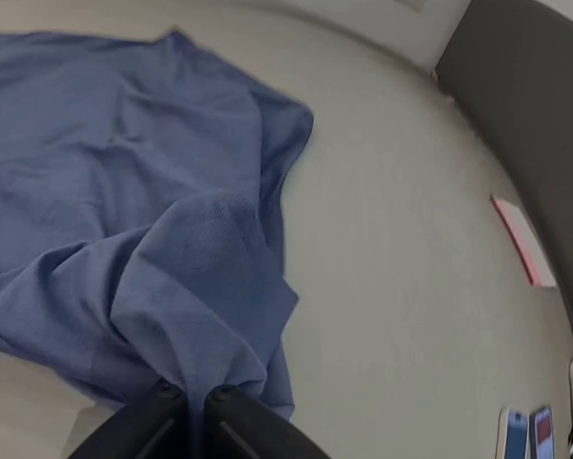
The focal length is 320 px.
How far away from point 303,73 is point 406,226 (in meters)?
0.352

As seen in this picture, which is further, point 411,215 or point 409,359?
point 411,215

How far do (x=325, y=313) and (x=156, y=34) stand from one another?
53.7cm

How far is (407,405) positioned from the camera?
24.9 cm

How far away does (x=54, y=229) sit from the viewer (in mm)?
180

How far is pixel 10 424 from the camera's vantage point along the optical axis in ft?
0.379

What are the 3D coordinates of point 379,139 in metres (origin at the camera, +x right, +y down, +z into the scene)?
(0.160, -0.146, 0.515)

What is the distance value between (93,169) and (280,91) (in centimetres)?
33.8

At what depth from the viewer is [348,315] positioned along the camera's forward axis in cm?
27.6

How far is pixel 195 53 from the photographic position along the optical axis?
422mm

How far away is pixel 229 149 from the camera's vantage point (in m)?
0.305

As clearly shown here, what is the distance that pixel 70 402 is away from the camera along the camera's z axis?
14.2 centimetres

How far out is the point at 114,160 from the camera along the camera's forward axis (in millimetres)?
242

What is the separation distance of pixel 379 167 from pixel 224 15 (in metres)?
0.550

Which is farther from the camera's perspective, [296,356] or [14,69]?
[14,69]

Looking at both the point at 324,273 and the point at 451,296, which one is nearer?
the point at 324,273

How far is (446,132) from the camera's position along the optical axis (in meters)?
0.736

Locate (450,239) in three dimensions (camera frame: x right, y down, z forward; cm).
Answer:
(23.8, 1.2, 43.1)

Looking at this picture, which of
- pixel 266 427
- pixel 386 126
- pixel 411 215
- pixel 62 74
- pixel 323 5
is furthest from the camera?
pixel 323 5

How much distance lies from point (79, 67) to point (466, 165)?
0.746 metres

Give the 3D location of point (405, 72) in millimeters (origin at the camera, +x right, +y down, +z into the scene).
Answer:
(428, -513, 974)

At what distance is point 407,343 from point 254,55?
0.525 meters

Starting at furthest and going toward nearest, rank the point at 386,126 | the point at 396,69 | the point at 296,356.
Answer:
the point at 396,69, the point at 386,126, the point at 296,356
